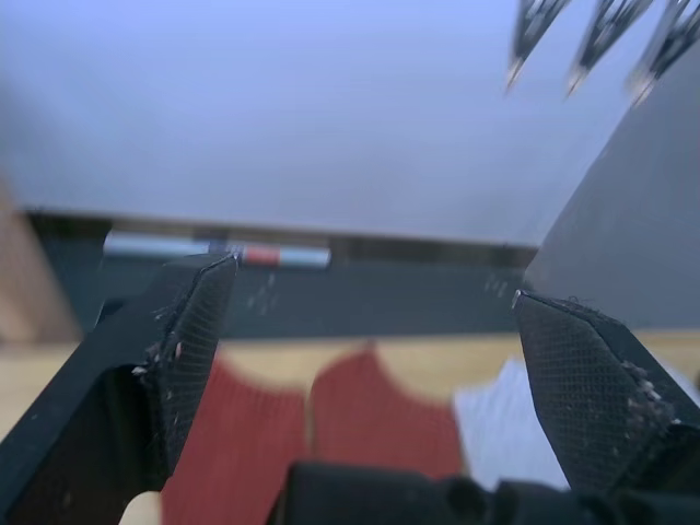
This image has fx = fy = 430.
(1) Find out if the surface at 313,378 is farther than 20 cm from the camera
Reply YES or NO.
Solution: YES
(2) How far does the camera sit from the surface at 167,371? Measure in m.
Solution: about 0.062 m
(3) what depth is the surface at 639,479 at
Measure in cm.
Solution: about 6.3 cm
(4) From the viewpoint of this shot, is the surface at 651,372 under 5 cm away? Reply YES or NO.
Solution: NO
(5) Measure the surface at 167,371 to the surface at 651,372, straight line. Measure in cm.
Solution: about 7.4 cm
